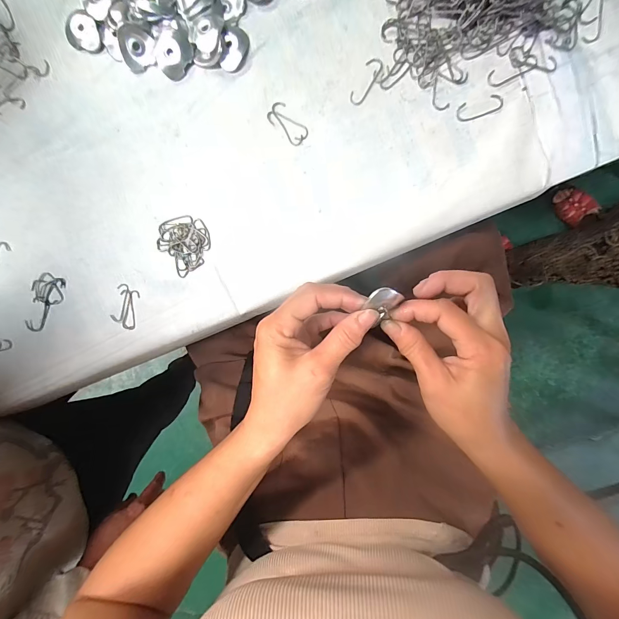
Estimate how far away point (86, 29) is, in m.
0.304
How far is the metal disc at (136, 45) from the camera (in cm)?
30.5
